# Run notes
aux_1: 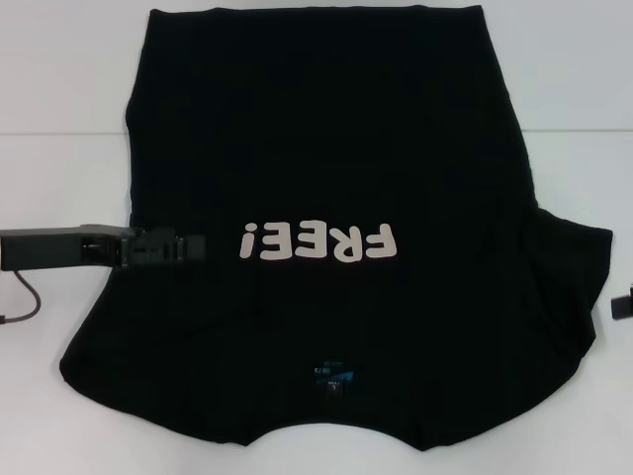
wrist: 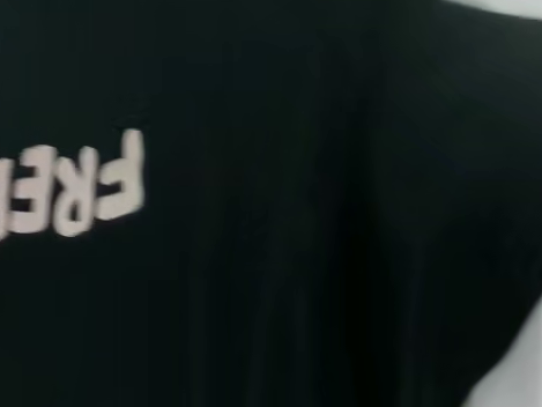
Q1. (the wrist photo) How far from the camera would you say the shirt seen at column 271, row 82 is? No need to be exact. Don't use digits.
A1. thirteen inches

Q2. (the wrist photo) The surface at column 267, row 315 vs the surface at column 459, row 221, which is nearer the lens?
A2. the surface at column 459, row 221

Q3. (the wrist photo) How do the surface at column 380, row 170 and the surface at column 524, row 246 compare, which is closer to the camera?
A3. the surface at column 524, row 246

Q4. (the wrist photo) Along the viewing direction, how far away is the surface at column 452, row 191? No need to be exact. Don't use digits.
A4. eleven inches

